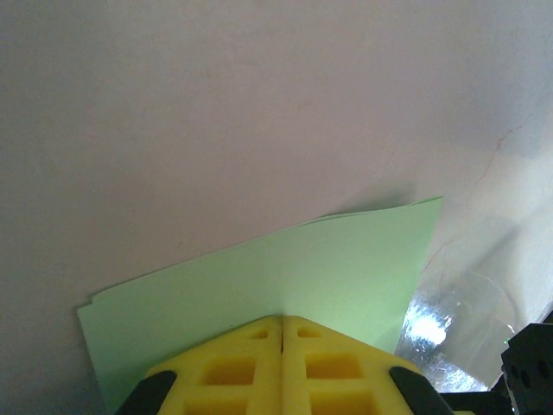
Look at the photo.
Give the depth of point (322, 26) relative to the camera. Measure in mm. Seen from the camera, point (322, 26) lies at a depth of 69 mm.
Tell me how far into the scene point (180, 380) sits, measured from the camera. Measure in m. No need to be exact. From the viewpoint of this photo, point (180, 380) is 0.06 m away.
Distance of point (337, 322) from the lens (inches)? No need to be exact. The camera is separated from point (337, 322) by 4 in.
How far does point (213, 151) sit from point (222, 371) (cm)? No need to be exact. Point (213, 151) lies at a distance from point (222, 371) of about 5 cm.
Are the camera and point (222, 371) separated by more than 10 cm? Nope
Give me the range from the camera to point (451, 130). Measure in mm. From the lens, point (451, 130) is about 115 mm away.
